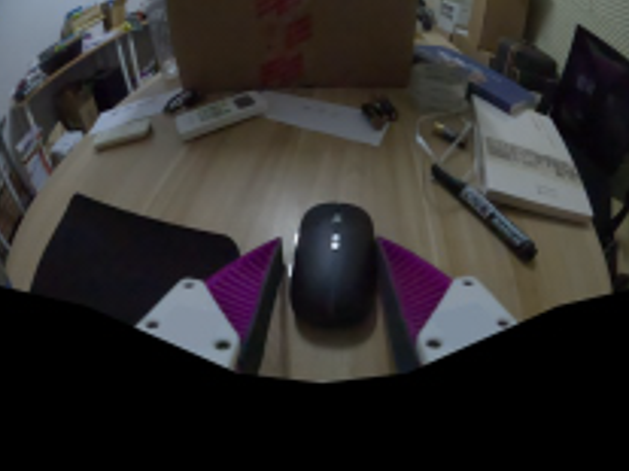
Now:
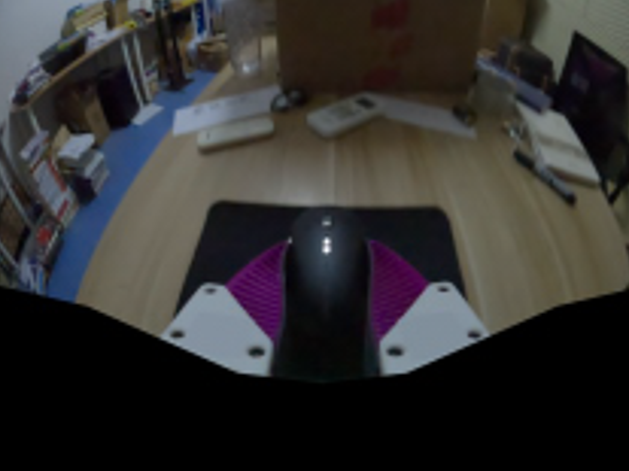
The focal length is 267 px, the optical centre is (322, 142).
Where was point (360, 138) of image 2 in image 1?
[218, 141]
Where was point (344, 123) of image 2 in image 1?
[204, 124]
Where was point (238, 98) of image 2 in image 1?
[148, 100]
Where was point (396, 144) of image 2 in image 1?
[254, 149]
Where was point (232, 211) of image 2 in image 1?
[81, 202]
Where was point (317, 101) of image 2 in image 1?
[208, 101]
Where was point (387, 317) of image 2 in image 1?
on the gripper
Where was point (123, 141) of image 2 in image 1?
hidden
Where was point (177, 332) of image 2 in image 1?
on the gripper
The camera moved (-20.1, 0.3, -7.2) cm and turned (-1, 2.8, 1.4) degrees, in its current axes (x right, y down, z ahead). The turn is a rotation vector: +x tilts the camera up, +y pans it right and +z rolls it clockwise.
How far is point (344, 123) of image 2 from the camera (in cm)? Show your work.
In image 1: (204, 124)
Lens distortion: too large to triangulate
Estimated depth ~ 38.6 cm
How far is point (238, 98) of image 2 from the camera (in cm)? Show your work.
In image 1: (148, 100)
Lens distortion: too large to triangulate
Estimated depth ~ 48.7 cm
